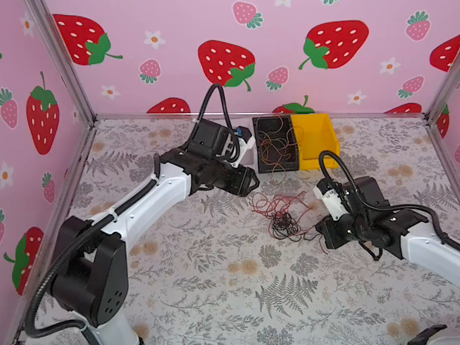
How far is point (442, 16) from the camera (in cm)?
100.1
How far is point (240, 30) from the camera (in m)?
1.029
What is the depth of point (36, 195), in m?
0.999
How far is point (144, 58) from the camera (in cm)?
110.0
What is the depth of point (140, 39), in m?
1.052
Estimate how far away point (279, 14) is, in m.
0.990
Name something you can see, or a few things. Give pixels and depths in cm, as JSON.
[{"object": "black plastic storage bin", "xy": [285, 140], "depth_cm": 109.8}]
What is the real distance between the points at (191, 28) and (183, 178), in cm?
57.8
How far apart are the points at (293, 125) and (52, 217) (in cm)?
75.8
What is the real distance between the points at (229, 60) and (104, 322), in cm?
82.3
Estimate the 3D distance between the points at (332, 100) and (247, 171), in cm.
59.0
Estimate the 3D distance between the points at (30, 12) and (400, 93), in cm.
112.7
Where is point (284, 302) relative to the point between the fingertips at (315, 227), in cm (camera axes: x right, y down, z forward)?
-7.7, 17.4, -2.5
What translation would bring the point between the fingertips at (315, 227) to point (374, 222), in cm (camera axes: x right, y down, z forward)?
6.9, -5.1, -20.3
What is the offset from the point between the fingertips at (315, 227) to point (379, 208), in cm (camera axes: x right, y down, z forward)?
8.1, -7.7, -19.6
